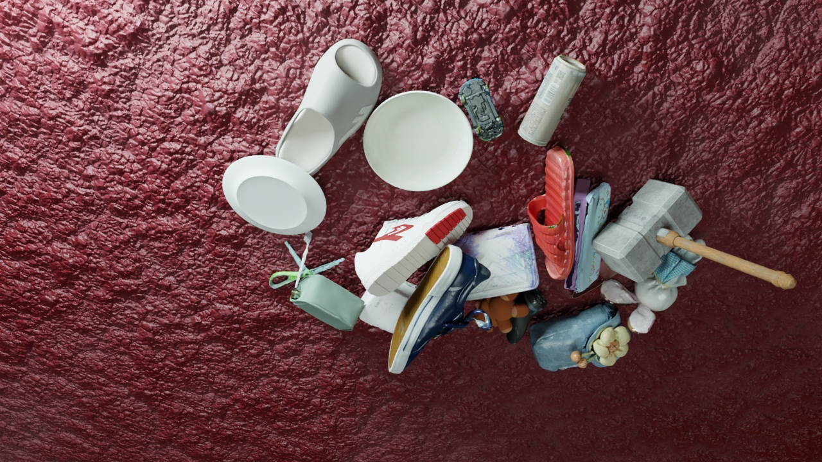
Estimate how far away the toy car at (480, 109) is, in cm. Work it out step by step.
Edge pixels: (468, 80), (494, 138)
Physical size across the view ≈ 10.3 cm
Size in pixels = √((494 − 468)² + (138 − 80)²) = 64 px
Focal length ≈ 590 px
Distance = focal length × physical size ÷ size in pixels = 590 × 10.3 ÷ 64 = 95.0 cm
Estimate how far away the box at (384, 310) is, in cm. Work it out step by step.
Edge pixels: (406, 281), (381, 329)
Physical size across the view ≈ 11.0 cm
Size in pixels = √((406 − 381)² + (329 − 281)²) = 54 px
Distance = focal length × physical size ÷ size in pixels = 590 × 11.0 ÷ 54 = 120.2 cm
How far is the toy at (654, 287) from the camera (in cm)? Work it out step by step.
Edge pixels: (614, 302), (684, 250)
Physical size across the view ≈ 16.6 cm
Size in pixels = √((684 − 614)² + (302 − 250)²) = 87 px
Distance = focal length × physical size ÷ size in pixels = 590 × 16.6 ÷ 87 = 112.6 cm
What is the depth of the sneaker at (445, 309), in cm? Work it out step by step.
Edge pixels: (474, 257), (396, 374)
Physical size across the view ≈ 25.9 cm
Size in pixels = √((474 − 396)² + (374 − 257)²) = 141 px
Distance = focal length × physical size ÷ size in pixels = 590 × 25.9 ÷ 141 = 108.4 cm
